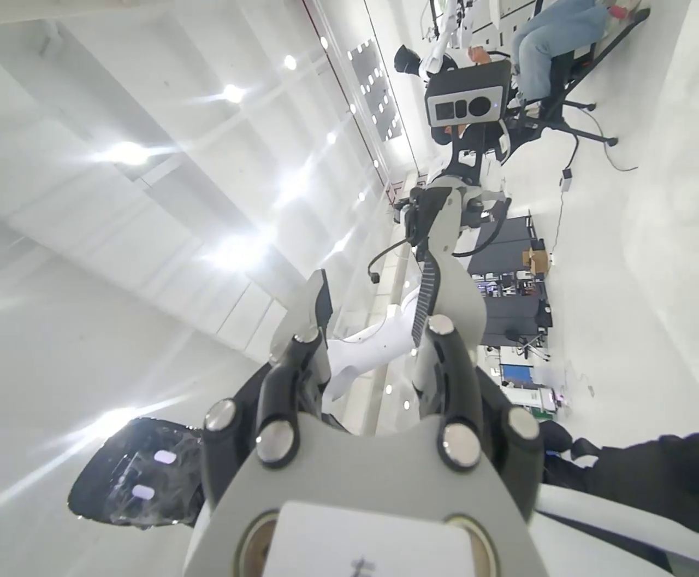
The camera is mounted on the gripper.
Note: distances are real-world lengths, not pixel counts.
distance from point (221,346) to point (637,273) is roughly 4.73 m
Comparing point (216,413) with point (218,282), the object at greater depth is point (218,282).
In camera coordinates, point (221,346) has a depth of 3.94 m.
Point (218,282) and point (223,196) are 1.34 m apart.
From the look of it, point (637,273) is 0.31 m from the camera.
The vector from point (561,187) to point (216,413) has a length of 3.70 m.
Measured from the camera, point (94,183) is 2.83 m away.
